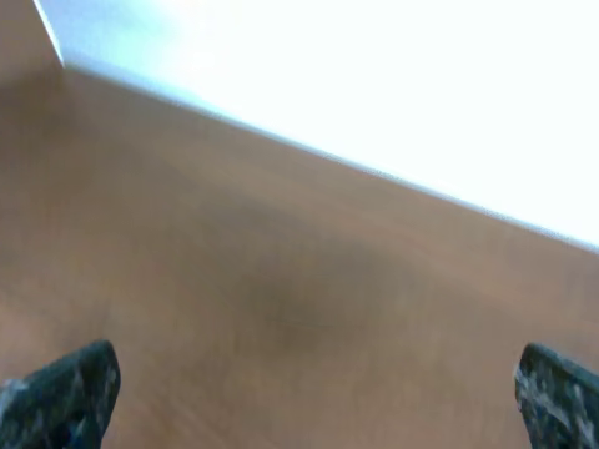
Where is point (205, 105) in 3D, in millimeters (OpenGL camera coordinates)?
(-167, 212, -728)

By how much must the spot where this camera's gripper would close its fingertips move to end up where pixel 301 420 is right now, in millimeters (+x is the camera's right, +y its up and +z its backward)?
(-3, -127, -239)

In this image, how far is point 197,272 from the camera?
0.453 metres

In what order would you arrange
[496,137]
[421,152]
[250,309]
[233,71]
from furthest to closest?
1. [233,71]
2. [421,152]
3. [496,137]
4. [250,309]

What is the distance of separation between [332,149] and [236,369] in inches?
14.26

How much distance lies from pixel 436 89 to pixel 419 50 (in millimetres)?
48

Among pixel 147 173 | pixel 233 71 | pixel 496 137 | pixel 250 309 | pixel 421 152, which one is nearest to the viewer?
pixel 250 309

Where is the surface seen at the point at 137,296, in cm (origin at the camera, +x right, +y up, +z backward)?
(-17.0, -7.5, -43.4)

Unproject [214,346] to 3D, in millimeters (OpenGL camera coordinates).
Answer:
(-80, -115, -387)

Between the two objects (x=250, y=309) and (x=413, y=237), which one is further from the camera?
(x=413, y=237)

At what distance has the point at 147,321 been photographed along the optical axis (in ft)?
1.346

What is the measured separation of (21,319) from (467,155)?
53.0cm

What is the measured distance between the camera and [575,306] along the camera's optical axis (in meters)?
0.397

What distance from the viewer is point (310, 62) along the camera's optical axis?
553 mm

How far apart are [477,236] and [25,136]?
707 mm

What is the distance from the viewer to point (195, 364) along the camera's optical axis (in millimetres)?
374

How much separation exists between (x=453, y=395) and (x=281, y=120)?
0.469m

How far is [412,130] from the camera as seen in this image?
0.524 m

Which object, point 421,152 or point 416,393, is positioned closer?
point 416,393

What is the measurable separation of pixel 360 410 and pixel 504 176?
0.331 meters

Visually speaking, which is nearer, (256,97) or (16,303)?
(16,303)

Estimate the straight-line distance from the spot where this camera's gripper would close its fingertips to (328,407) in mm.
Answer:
274

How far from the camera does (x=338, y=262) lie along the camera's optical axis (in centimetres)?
45.3

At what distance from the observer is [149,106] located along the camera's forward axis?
2.407ft

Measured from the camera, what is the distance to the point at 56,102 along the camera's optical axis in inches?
29.85

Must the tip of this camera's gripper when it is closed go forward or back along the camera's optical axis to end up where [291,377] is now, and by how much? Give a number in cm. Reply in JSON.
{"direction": "forward", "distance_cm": 26.6}

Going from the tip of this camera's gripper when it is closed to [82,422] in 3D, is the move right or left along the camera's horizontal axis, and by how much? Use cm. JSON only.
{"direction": "left", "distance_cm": 4.9}
